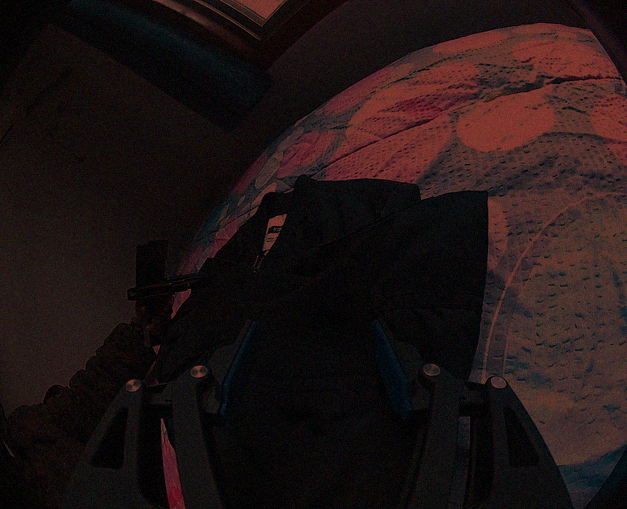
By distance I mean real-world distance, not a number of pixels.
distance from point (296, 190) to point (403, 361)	26.7 centimeters.
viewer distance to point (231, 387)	7.1 centimeters.
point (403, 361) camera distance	8.0 centimeters.
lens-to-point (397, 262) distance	12.8 centimeters.
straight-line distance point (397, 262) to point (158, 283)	38.7 centimeters.
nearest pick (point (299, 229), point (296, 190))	Point (299, 229).
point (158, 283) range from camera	34.9 centimeters.
